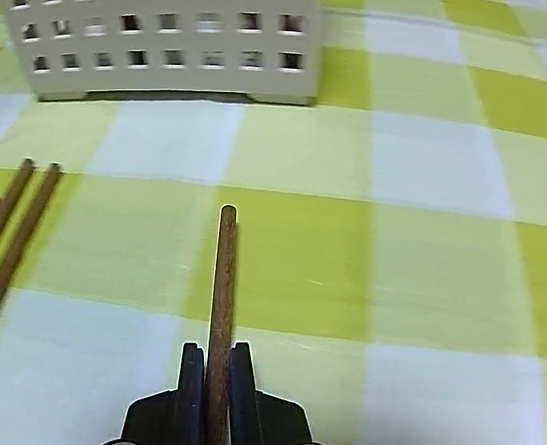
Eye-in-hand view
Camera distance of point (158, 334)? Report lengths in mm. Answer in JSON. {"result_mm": 143}
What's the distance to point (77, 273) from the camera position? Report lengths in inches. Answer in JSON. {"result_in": 6.2}
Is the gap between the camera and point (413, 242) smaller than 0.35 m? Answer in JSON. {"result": true}
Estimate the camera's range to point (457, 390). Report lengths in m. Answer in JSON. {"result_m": 0.131}
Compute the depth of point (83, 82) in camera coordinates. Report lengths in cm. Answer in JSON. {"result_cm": 21.7}
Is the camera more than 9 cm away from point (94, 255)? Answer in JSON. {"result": true}
